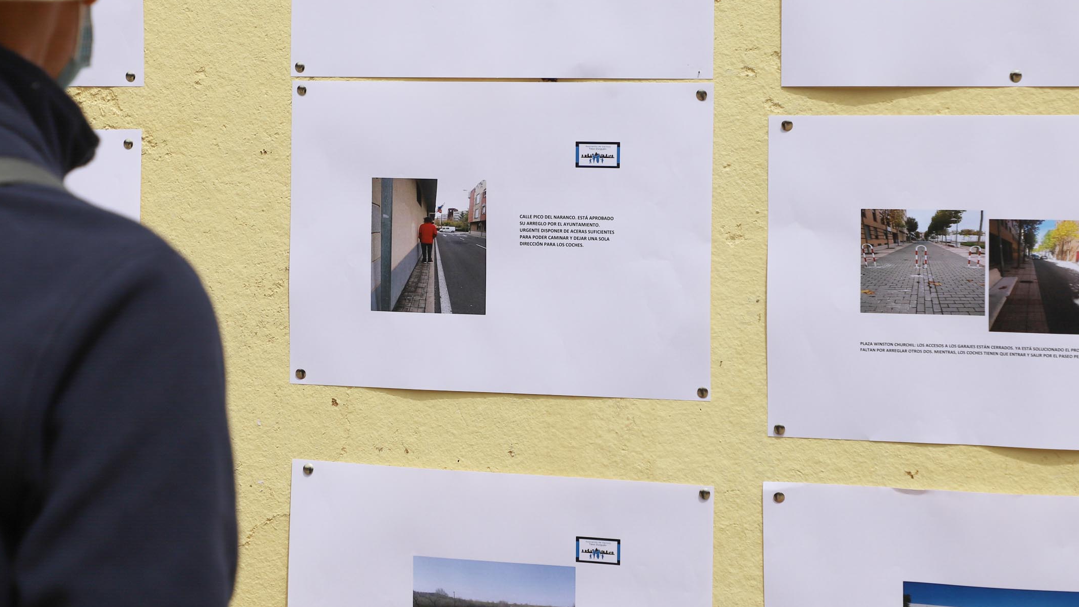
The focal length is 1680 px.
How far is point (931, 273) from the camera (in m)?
1.41
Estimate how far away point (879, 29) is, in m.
1.41
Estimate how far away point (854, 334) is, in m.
1.43
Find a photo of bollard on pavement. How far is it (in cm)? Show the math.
Position in the image: (922, 261)
Endpoints: (859, 258), (984, 264)
Span in pixels = √((984 - 859)² + (264 - 258)²) = 125 px
Real span ≈ 10.6 cm
Distance from the camera = focal length × real span / span in pixels = 1680 × 10.6 / 125 = 142.5 cm
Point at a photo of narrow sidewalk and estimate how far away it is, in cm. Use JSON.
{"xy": [1054, 275], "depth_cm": 139.1}
